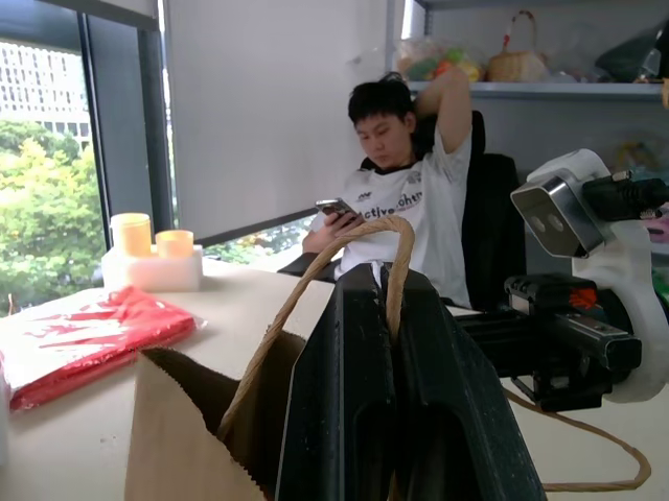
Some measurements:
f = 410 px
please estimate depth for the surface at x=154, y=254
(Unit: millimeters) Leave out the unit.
683
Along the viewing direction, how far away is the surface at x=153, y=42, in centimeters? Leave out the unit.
91.5
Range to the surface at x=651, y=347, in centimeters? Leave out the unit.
18.6
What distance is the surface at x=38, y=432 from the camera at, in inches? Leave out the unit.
14.6
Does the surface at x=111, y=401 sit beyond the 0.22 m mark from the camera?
yes
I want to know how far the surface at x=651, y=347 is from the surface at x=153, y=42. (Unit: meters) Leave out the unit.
1.048
